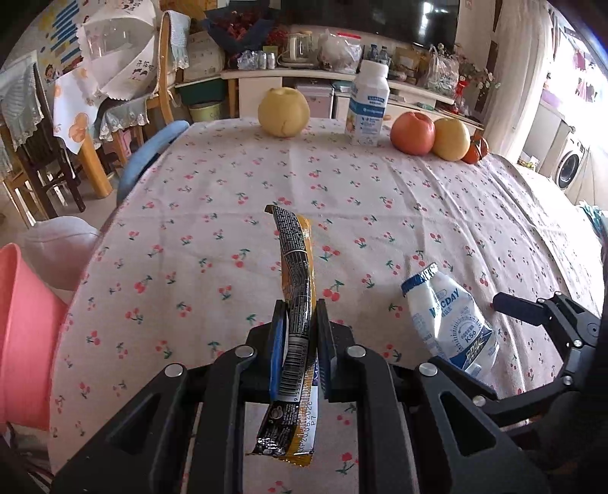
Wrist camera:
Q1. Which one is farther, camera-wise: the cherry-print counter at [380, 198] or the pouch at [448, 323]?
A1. cherry-print counter

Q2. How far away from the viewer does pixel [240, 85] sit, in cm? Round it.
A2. 102

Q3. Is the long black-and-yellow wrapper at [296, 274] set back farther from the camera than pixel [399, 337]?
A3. nope

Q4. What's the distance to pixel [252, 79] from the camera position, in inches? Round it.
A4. 39

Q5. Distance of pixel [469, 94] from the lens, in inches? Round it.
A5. 45

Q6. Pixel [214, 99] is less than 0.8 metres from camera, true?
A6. nope

